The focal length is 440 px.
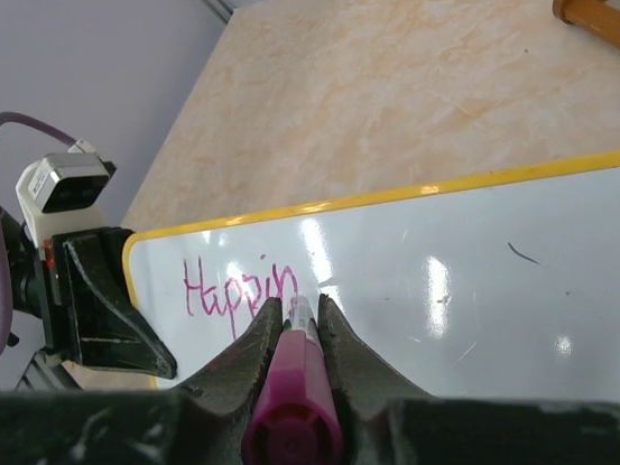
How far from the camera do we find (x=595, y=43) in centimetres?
36.7

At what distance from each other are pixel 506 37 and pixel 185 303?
38.7cm

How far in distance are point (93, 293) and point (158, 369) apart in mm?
74

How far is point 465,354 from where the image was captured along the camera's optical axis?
18.2cm

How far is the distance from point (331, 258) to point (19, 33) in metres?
0.71

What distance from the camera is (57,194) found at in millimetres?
315

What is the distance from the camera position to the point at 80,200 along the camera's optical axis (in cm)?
33.6

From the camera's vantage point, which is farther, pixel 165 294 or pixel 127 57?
pixel 127 57

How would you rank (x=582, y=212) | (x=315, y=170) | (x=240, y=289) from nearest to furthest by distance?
(x=582, y=212), (x=240, y=289), (x=315, y=170)

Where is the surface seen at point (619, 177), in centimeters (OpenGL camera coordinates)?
(10.1, 1.8, -14.2)

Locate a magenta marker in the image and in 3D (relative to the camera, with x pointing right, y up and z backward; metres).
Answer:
(294, 424), at (-0.003, -0.033, -0.075)

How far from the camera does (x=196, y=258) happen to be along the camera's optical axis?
0.28m

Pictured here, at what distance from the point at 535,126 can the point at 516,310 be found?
25.9 cm

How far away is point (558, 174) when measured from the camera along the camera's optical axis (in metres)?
0.15

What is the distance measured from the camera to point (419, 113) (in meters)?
0.45

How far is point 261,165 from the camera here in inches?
22.98

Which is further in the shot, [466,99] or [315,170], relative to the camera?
[315,170]

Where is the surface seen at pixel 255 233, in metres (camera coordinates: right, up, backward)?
(-0.031, -0.001, -0.248)
